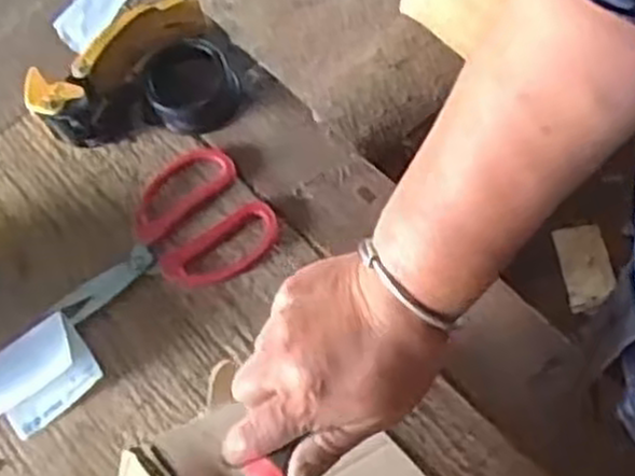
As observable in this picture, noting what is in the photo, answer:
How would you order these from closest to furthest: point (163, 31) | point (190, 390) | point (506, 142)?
point (506, 142) < point (190, 390) < point (163, 31)

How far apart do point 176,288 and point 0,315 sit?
137 mm

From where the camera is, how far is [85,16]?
79.0 centimetres

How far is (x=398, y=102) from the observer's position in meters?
1.402

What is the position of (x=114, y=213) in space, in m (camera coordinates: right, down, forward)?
(-0.166, -0.021, 0.735)

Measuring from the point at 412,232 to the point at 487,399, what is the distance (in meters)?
0.275

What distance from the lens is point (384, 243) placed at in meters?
0.440

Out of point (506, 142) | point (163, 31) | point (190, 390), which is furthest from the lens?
point (163, 31)

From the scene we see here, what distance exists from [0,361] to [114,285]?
97 mm

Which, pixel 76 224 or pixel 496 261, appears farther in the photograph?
pixel 76 224

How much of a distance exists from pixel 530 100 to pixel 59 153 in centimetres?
48.8

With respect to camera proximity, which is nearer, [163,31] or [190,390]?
[190,390]

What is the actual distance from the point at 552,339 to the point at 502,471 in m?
0.107

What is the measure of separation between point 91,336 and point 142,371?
4.9 cm

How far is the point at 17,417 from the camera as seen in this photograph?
2.234 ft

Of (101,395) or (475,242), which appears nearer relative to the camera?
(475,242)

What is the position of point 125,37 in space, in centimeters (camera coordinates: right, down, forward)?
(-16.2, -17.3, 74.8)

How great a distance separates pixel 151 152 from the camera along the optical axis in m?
0.748

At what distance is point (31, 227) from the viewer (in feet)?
2.391

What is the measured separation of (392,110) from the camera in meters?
1.398

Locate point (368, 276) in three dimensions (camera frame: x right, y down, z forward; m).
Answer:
(0.027, 0.020, 0.442)

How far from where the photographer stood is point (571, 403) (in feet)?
2.117

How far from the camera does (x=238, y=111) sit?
0.746 m
